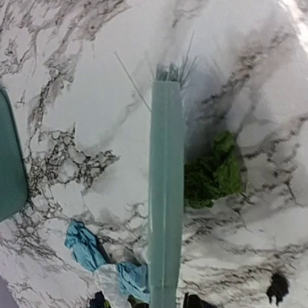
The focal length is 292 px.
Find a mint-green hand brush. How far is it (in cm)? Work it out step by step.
Pixel: (166, 219)
Opposite edges: (148, 223), (181, 224)
Apparent size = sqrt((181 - 148)^2 + (224 - 223)^2) = 33 px
Real size: about 1.1 cm
Depth = focal length * real size / apparent size = 292 * 1.1 / 33 = 9.7 cm
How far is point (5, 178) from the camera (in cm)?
32.1
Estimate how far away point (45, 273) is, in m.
0.42
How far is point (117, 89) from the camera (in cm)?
22.1
